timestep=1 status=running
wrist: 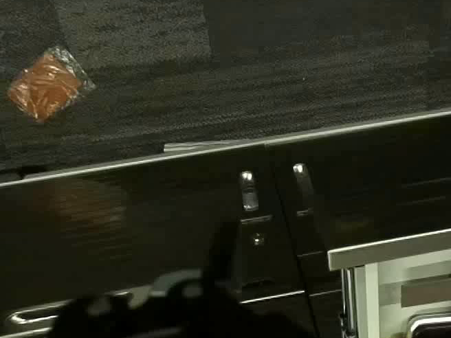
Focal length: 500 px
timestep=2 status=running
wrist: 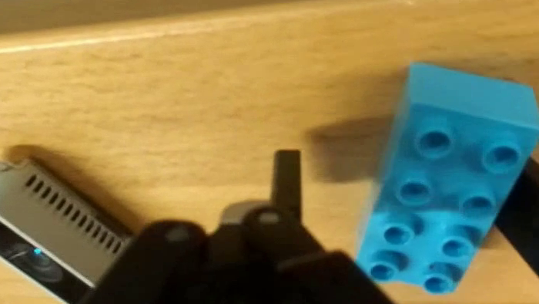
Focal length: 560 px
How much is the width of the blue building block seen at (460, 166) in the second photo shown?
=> Approximately 3.4 centimetres.
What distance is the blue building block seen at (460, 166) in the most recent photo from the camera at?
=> Approximately 14.7 centimetres.
